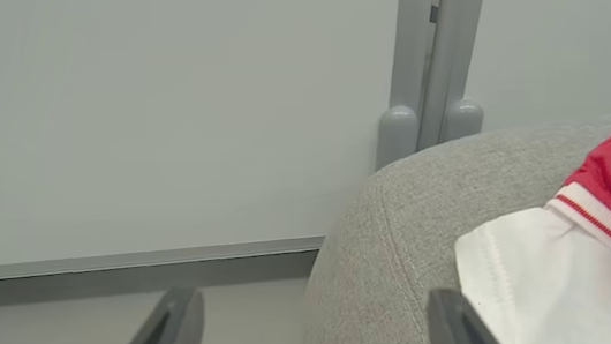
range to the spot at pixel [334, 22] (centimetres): 52
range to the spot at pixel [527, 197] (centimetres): 25
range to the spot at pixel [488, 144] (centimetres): 31
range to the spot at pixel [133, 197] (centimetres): 57
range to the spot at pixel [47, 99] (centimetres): 51
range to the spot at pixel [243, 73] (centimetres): 53
